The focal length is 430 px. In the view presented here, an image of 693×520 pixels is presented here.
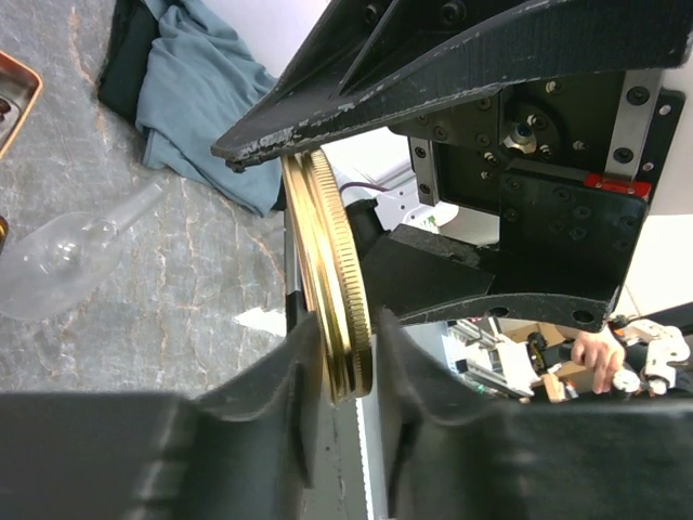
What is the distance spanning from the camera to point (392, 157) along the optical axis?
91.5cm

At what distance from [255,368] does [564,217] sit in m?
0.13

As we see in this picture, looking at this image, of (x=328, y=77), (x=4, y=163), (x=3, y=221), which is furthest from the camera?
(x=4, y=163)

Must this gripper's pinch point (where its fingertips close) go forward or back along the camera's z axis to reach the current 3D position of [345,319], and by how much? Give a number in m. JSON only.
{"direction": "back", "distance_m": 0.047}

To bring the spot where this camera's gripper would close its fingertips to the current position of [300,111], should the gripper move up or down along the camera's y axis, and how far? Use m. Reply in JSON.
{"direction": "up", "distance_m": 0.060}

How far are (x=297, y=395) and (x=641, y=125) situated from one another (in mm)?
129

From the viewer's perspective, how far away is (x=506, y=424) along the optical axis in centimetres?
3.3

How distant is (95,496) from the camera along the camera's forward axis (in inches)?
1.17

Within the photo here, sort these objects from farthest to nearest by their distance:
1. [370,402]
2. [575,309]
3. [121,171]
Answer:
1. [370,402]
2. [121,171]
3. [575,309]

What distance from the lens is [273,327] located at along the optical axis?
0.55 metres

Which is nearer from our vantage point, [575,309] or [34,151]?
[575,309]

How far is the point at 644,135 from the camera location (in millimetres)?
130

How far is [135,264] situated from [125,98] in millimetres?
199

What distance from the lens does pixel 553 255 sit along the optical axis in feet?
0.56

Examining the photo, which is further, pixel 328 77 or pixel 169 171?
pixel 169 171

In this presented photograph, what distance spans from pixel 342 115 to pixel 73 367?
0.34m

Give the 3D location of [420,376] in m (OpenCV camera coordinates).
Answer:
(0.013, 0.023, 0.084)

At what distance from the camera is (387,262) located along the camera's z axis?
0.20m

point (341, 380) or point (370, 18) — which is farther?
point (370, 18)

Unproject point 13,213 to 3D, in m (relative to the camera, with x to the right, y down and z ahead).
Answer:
(-0.283, -0.040, 0.350)

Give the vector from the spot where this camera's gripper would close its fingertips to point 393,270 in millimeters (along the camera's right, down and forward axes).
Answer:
(20, -15, 41)

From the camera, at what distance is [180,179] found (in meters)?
0.51

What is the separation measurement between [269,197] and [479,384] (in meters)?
0.70

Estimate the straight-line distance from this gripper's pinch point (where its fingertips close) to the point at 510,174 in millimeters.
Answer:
81

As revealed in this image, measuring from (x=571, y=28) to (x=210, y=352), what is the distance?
1.427 ft

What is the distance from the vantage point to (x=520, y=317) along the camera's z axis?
0.18 meters

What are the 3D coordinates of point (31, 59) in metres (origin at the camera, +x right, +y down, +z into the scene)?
(-0.320, -0.202, 0.419)
